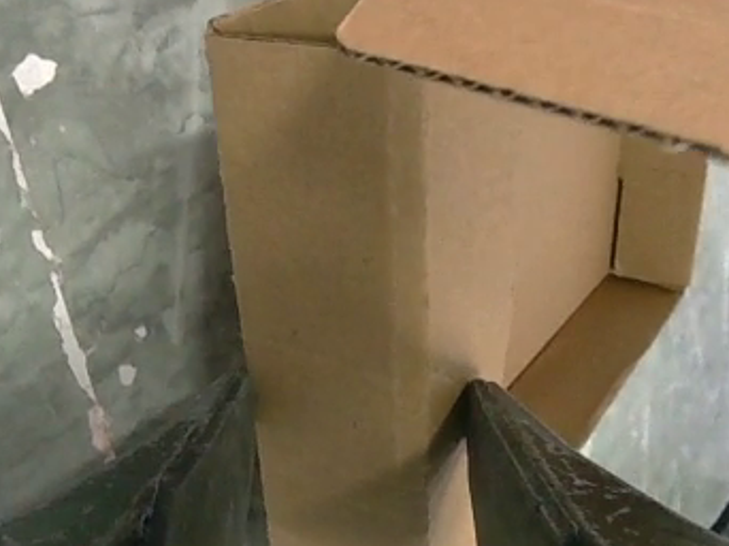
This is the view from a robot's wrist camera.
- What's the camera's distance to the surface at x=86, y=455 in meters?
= 0.161
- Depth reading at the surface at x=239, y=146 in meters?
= 0.126
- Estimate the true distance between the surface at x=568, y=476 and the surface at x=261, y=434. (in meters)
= 0.068
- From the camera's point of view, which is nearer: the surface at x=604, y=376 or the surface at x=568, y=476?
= surface at x=568, y=476
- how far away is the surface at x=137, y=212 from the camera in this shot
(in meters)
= 0.171
